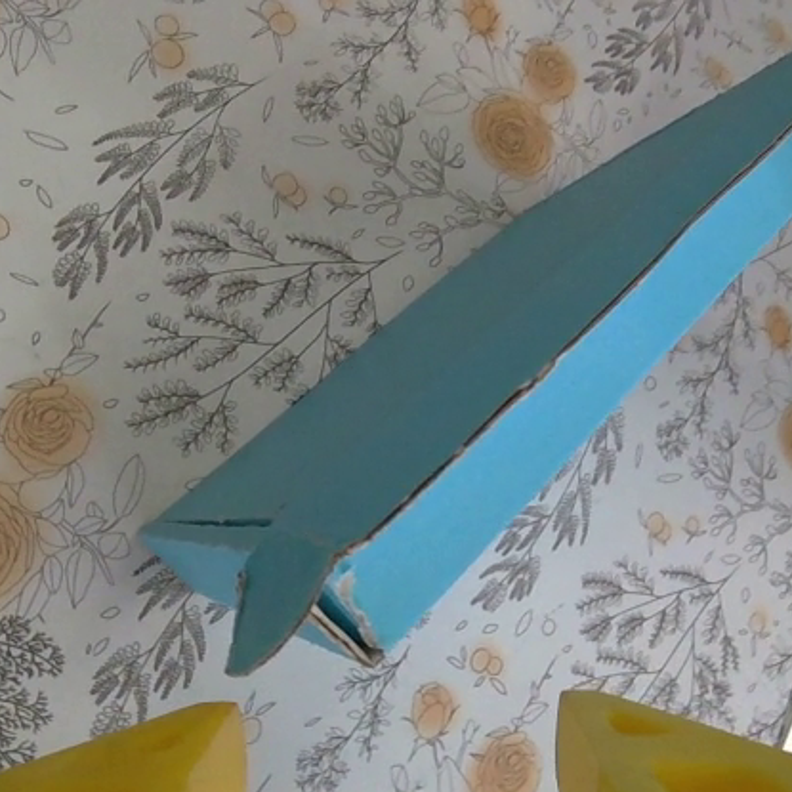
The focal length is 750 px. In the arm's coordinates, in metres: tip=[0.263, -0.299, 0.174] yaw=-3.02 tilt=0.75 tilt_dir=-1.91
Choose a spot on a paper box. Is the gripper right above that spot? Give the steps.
Paper box: pixel (340, 523)
Spot straight below the gripper: (207, 660)
Gap right in the image ≈ 0.001 m
Gap up in the image ≈ 0.029 m
Image right, in the arm's axes = (cos(yaw), sin(yaw)) = (cos(-3.02), sin(-3.02)) = (-0.993, -0.121)
Image up, in the arm's axes = (-sin(yaw), cos(yaw)) = (0.121, -0.993)
Move = gap right × image right + gap up × image up = 0.001 × (-0.993, -0.121) + 0.029 × (0.121, -0.993) = (0.003, -0.029) m
Target = tip + move = (0.263, -0.299) + (0.003, -0.029) = (0.266, -0.328) m
Distance to move = √(0.003² + (-0.029)²) = 0.029 m
Lined up (within 0.02 m)? 0.029 ≥ 0.02, so no
